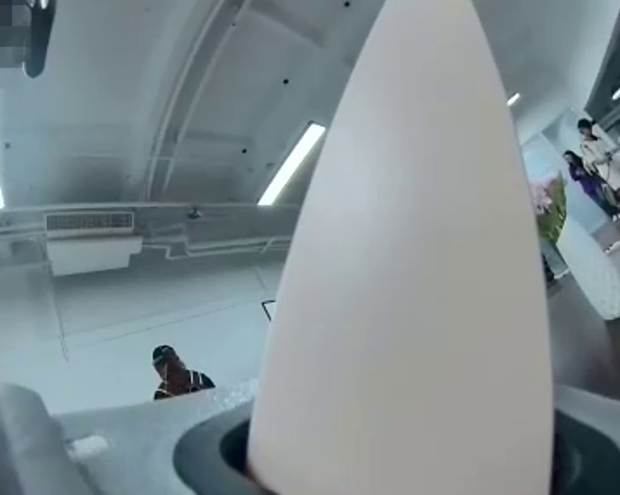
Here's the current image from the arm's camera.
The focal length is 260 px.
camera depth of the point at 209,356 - 322 centimetres
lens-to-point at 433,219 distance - 6 centimetres
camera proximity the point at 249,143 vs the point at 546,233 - The point at 546,233
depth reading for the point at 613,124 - 360 centimetres
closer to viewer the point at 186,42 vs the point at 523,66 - The point at 186,42
